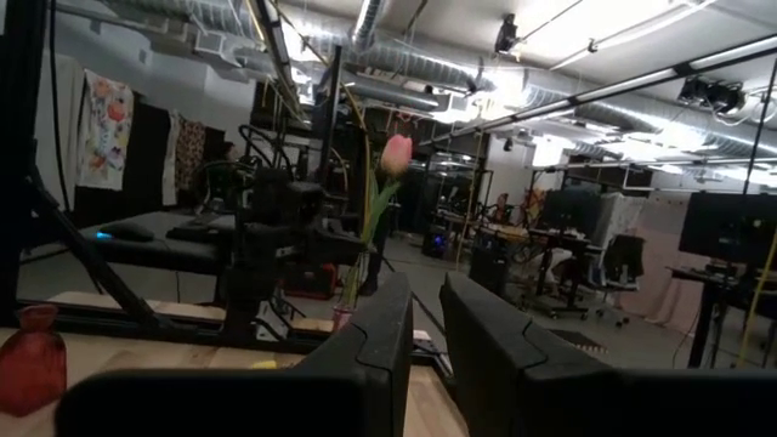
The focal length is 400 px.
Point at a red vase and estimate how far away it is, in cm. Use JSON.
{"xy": [33, 356], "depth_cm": 43.7}
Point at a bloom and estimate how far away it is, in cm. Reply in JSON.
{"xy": [397, 151], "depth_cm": 47.4}
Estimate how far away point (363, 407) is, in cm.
3.7
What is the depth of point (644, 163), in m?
5.327
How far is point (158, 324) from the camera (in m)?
0.653
